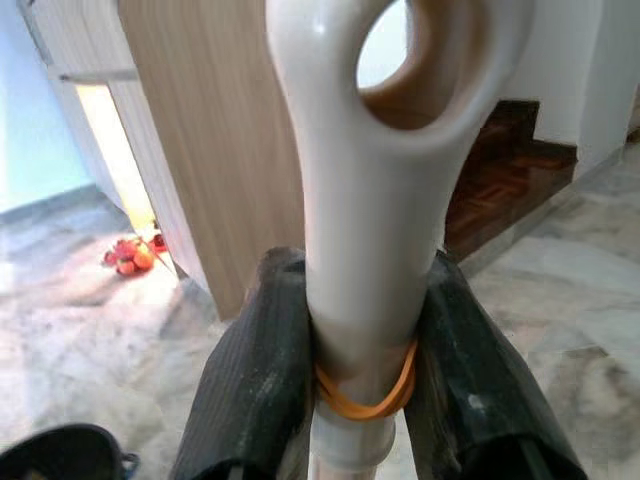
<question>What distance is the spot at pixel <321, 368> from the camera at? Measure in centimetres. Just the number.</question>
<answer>7.4</answer>
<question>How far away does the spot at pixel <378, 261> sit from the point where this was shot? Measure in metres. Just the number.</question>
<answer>0.060</answer>
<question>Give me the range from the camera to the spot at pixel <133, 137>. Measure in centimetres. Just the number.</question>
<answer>130.9</answer>
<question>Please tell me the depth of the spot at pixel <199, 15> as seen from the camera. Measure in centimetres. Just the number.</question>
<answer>100.5</answer>
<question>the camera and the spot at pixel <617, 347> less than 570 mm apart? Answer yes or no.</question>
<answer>No.</answer>
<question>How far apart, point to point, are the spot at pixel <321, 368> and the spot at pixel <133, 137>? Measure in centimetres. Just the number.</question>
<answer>142.4</answer>
